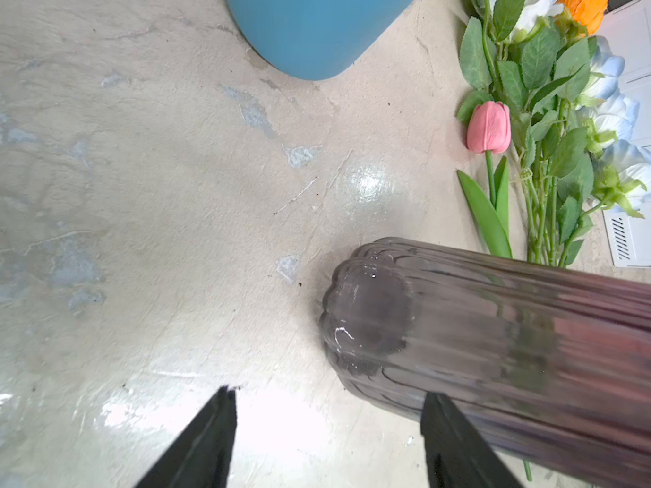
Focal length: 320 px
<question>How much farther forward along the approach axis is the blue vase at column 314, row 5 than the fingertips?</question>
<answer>approx. 11.8 cm</answer>
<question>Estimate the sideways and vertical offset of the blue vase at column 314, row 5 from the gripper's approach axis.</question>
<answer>0.9 cm to the left / 10.9 cm up</answer>
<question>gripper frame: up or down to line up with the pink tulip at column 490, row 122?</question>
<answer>up</answer>
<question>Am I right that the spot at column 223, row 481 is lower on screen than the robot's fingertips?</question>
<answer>yes</answer>
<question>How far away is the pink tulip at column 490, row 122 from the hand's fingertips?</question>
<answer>approx. 26.7 cm</answer>
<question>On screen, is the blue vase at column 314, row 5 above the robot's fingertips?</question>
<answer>yes</answer>
